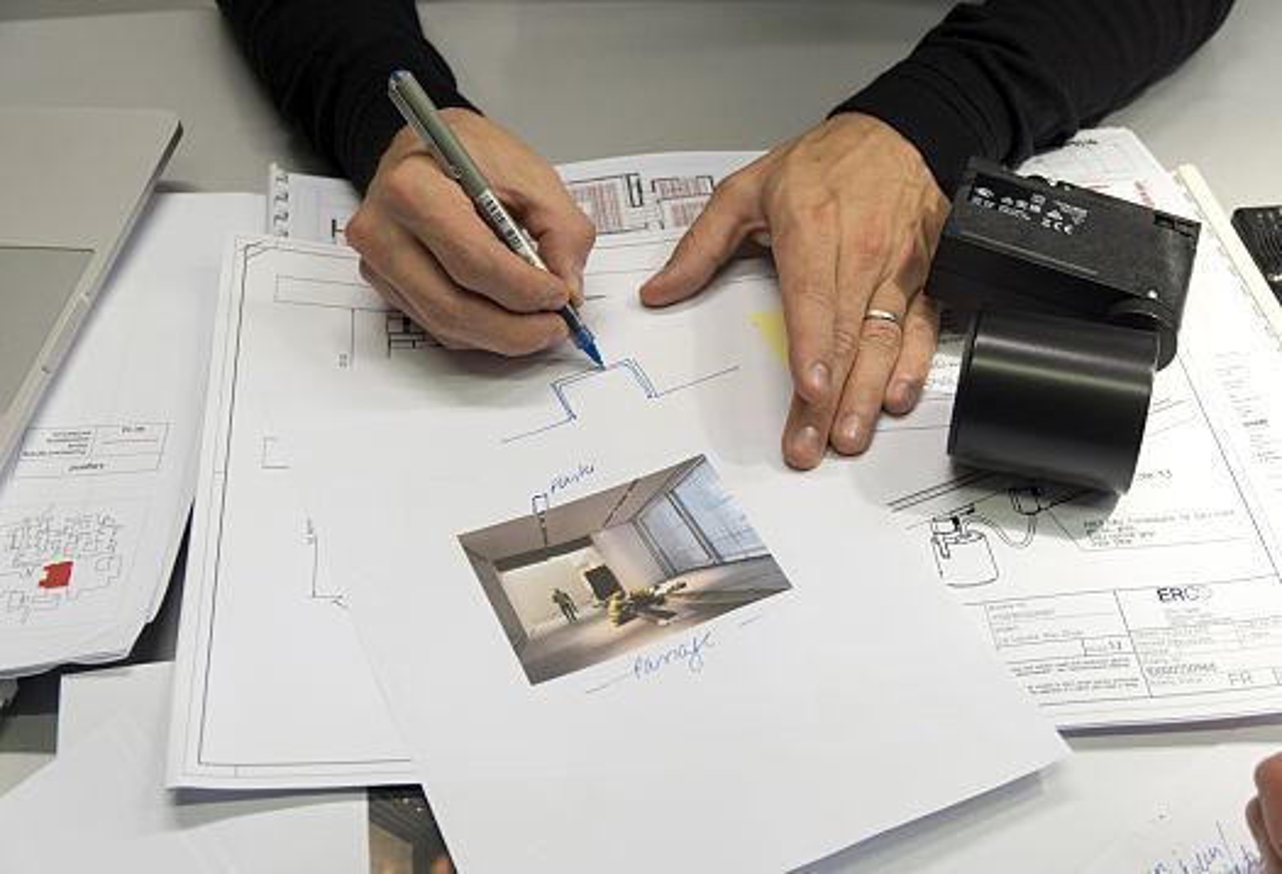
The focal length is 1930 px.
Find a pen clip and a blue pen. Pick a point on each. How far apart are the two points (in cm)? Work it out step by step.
Pen clip: at (423, 133), depth ≈ 78.2 cm
Blue pen: at (477, 189), depth ≈ 77.5 cm
Difference in the image plane ≈ 3.3 cm
Depth difference = 78.2 - 77.5 = 0.7 cm
Straight-line distance = √(difference in the image plane² + depth difference²) = √(3.3² + 0.7²) = 3.4 cm
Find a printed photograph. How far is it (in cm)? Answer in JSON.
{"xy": [621, 567], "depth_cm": 71.2}
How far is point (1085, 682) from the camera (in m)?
0.688
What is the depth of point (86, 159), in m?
0.890
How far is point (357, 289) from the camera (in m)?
0.833
